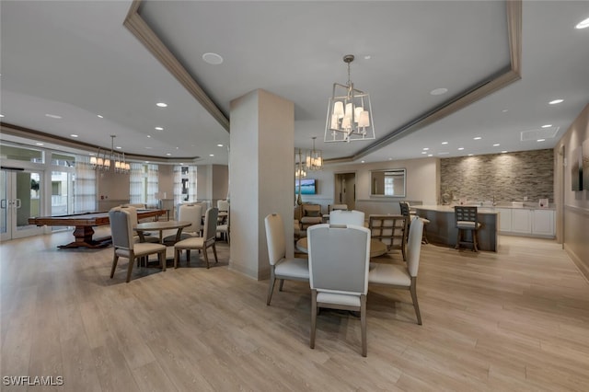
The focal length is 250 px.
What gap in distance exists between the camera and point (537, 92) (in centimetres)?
318

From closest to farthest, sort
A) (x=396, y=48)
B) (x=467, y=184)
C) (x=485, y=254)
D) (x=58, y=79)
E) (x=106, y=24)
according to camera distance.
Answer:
(x=106, y=24), (x=396, y=48), (x=58, y=79), (x=485, y=254), (x=467, y=184)

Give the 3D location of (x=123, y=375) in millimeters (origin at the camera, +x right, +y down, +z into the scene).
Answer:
(-1154, 1216, 1656)

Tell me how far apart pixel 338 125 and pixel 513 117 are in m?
3.68

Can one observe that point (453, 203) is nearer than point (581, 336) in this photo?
No

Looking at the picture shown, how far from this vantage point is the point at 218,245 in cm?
573

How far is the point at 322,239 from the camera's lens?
191 cm

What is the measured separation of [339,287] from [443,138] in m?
5.29

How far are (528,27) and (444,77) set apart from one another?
1.22 metres

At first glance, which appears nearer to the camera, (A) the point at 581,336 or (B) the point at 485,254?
(A) the point at 581,336

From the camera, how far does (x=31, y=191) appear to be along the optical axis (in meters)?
6.82

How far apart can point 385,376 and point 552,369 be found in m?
1.21

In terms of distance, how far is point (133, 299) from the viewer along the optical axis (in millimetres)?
2840

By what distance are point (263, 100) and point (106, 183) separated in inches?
343

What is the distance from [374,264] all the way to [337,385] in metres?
1.27

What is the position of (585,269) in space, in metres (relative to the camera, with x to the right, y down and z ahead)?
(4.29, 1.08, 3.61)

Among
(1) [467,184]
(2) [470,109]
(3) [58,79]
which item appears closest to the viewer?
(3) [58,79]

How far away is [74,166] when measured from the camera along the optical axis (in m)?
8.18

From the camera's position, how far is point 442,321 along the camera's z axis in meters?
2.36

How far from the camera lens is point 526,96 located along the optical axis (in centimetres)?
331

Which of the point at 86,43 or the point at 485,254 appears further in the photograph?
the point at 485,254

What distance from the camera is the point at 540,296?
295 cm

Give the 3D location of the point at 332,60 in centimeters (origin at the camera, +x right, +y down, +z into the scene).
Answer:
(42, -148, 267)
